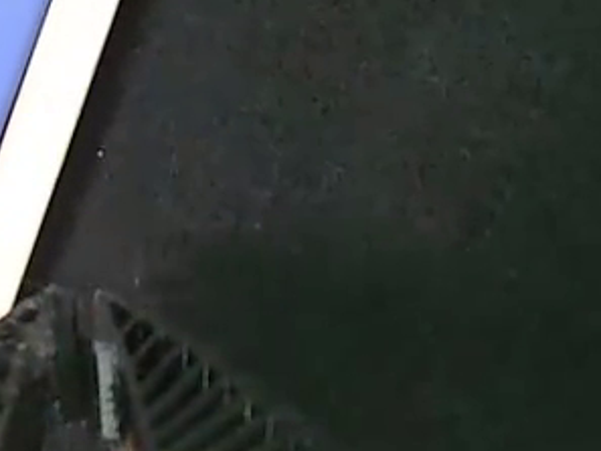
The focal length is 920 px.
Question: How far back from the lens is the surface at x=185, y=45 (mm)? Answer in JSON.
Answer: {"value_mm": 150}

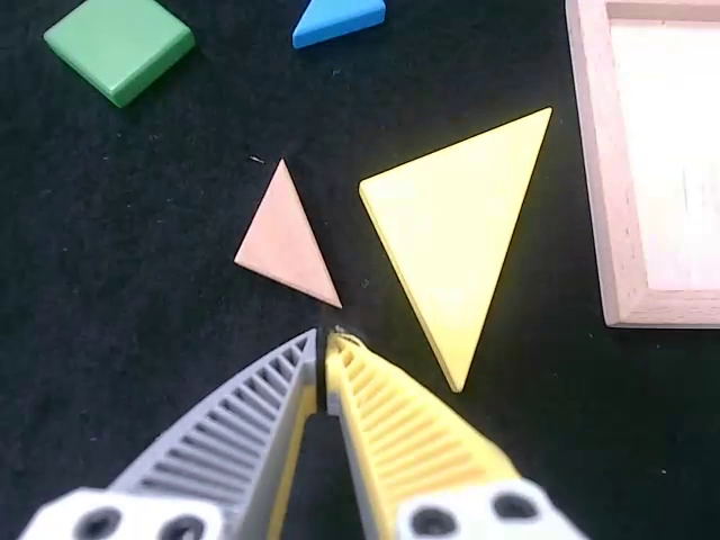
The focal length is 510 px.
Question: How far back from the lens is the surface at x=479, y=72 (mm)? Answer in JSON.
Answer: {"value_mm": 176}

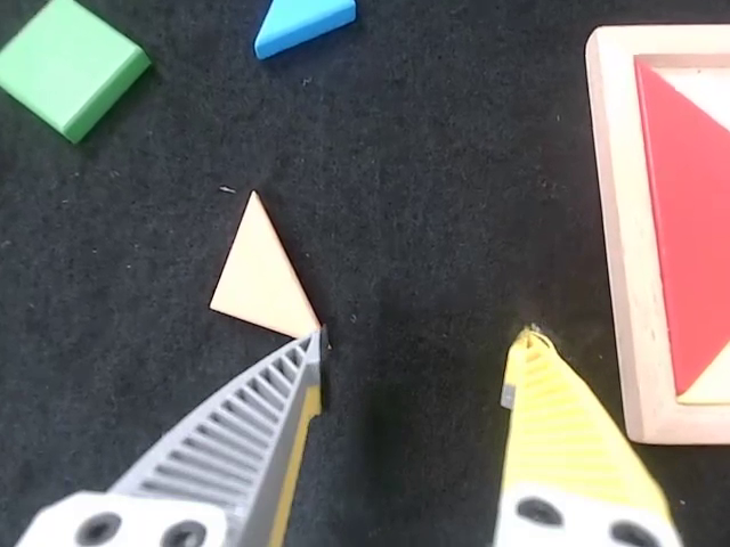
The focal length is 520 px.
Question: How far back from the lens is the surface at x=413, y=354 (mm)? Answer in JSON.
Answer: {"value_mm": 144}

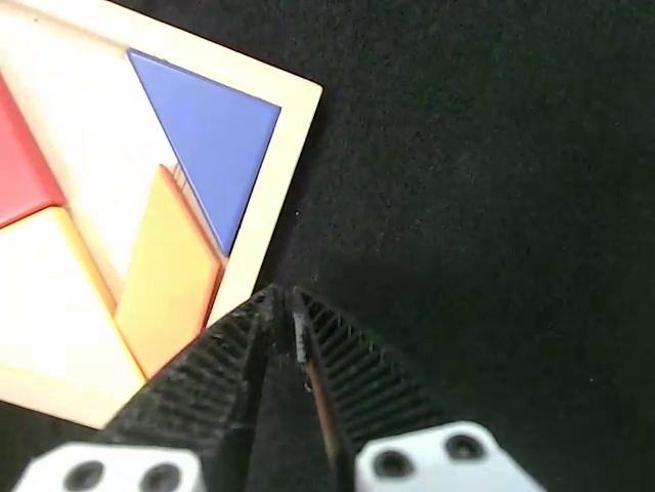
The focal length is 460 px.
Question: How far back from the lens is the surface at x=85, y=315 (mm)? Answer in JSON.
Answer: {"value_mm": 142}

